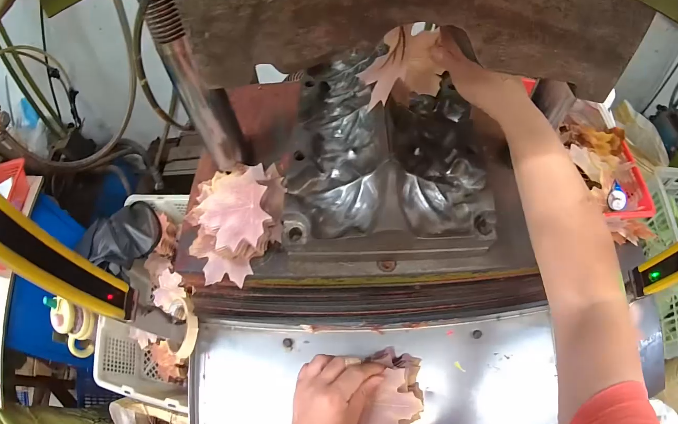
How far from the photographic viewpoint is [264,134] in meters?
0.413

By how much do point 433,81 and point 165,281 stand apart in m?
0.655

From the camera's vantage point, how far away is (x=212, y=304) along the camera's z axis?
0.374m

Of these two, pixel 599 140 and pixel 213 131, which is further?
pixel 599 140

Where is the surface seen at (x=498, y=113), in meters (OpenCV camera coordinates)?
(0.144, -0.090, 0.259)

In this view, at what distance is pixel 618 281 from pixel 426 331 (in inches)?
10.57

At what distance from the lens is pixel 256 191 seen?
1.090ft

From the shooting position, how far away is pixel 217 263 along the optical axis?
33.3cm

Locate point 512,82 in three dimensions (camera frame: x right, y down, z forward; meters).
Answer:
(0.155, -0.118, 0.244)

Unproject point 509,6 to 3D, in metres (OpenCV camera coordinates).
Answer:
(0.061, -0.076, 0.089)

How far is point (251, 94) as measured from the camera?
449mm

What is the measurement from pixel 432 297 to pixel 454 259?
0.066 meters

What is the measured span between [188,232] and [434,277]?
0.928 feet

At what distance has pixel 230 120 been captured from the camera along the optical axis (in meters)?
0.336

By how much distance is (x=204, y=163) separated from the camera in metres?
0.388

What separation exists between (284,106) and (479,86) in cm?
27.2

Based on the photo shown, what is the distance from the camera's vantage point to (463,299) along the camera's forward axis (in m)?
0.357

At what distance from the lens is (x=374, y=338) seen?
0.400 meters

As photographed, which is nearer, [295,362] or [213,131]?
[213,131]

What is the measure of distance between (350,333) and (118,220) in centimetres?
61.4
